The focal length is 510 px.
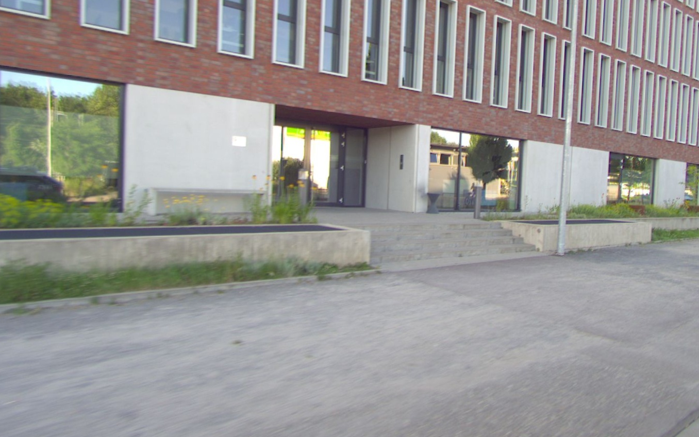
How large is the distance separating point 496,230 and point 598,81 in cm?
1228

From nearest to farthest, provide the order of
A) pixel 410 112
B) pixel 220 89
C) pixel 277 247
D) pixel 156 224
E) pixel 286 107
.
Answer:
pixel 277 247 < pixel 156 224 < pixel 220 89 < pixel 286 107 < pixel 410 112

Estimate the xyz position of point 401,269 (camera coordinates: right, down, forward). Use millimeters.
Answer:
(891, 826, 8626)

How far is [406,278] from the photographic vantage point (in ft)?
26.2

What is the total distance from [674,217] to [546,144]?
18.4ft

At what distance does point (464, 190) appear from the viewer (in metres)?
18.1

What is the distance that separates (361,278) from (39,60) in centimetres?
729

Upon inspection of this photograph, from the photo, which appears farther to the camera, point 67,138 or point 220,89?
point 220,89

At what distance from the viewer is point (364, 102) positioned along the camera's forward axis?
1400 cm

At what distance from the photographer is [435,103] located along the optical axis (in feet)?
51.0

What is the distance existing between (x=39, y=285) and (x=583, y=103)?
19.9 meters

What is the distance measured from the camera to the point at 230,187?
38.4 ft

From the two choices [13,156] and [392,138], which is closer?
[13,156]

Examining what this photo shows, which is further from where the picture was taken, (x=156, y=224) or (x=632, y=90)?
(x=632, y=90)

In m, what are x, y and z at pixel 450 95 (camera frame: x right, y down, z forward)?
(3.16, -3.71, 15.76)

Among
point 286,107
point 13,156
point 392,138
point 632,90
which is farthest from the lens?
point 632,90

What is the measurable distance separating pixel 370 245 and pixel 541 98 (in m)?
12.0

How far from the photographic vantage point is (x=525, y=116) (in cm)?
1804

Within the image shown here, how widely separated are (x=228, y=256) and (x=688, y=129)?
2720 centimetres

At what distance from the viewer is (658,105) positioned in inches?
931

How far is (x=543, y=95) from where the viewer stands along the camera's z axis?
19224mm

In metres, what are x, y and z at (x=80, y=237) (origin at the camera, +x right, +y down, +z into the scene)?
(-3.27, 0.22, 6.42)

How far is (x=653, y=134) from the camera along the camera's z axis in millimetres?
23697
